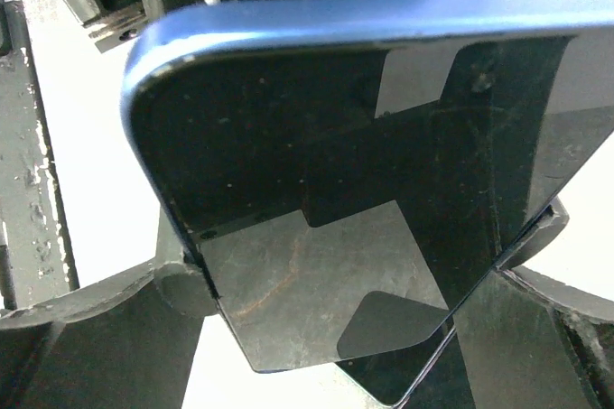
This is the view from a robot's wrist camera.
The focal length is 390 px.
Input: How far left/right must the TCP travel to sit in line with the phone at (363, 131), in cm?
Output: right by 0.6
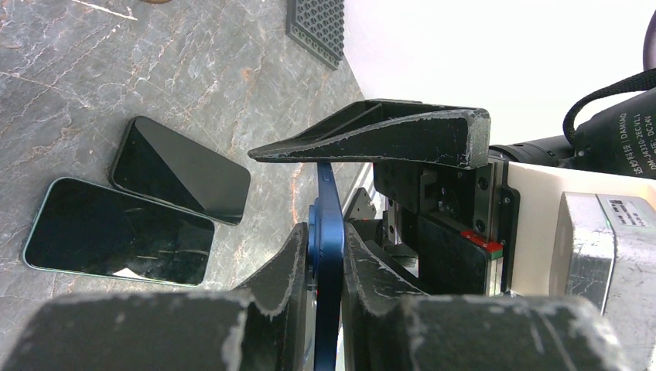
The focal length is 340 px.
Input: How far left/right must the TCP travel to sit in line with the phone at (105, 233), in cm?
Output: left by 18.7
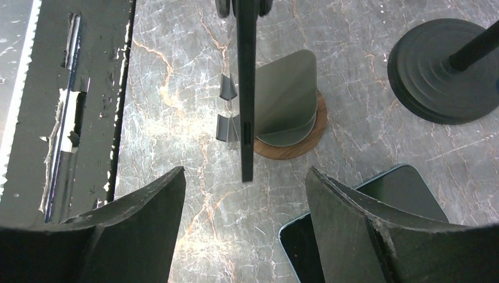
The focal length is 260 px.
Input: How far left/right must the TCP travel to sit in line with the phone stand at (290, 104), in cm?
Output: right by 3.6
